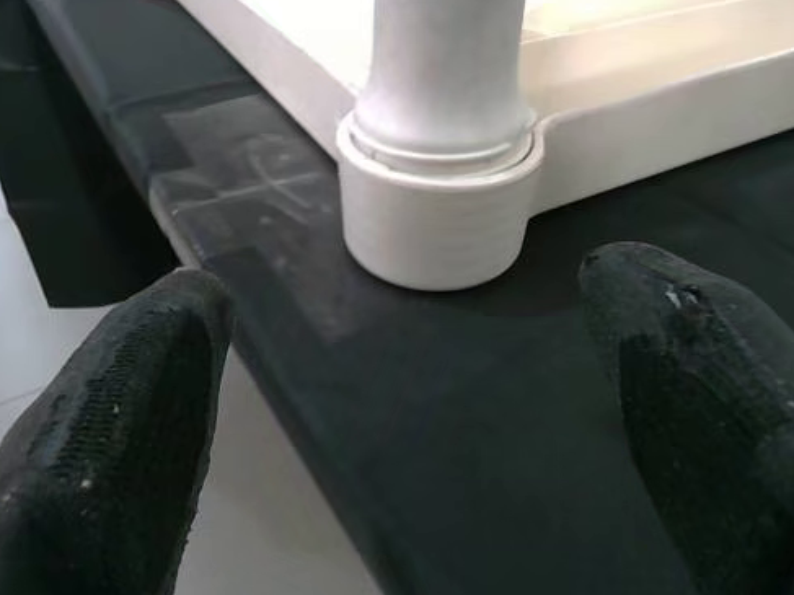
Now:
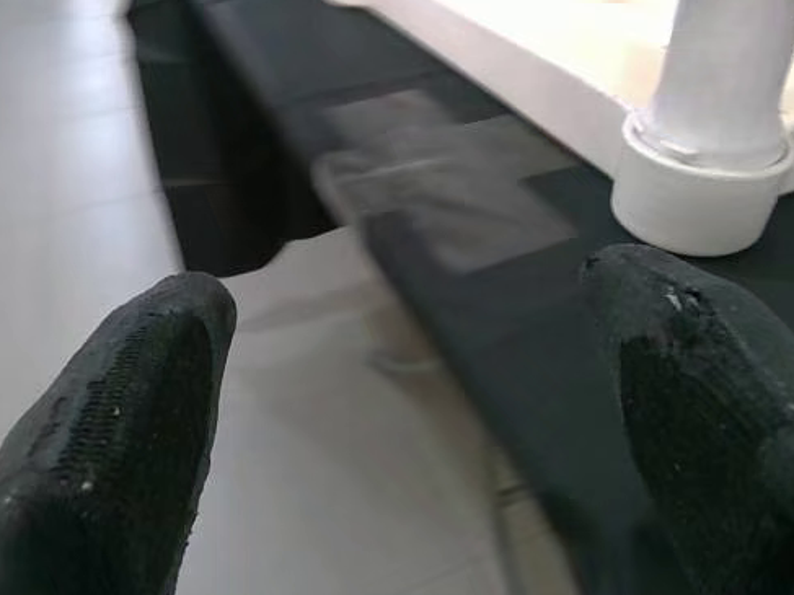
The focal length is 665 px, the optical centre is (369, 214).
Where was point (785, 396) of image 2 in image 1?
on the gripper
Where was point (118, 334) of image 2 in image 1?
on the gripper
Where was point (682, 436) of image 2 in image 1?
on the gripper
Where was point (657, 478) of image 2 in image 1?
on the gripper
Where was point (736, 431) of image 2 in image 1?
on the gripper
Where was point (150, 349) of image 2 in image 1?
on the gripper
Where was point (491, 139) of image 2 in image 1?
hidden
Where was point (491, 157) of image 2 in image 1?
hidden
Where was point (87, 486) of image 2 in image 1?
on the gripper
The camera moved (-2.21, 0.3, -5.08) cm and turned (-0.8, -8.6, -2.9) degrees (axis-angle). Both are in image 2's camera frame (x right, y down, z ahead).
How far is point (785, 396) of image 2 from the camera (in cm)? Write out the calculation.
Match in image 1: it moves with the camera, so can't triangulate
Depth by eye ≈ 6.3 cm
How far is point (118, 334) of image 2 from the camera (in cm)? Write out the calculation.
Match in image 1: it moves with the camera, so can't triangulate
Depth by eye ≈ 7.8 cm
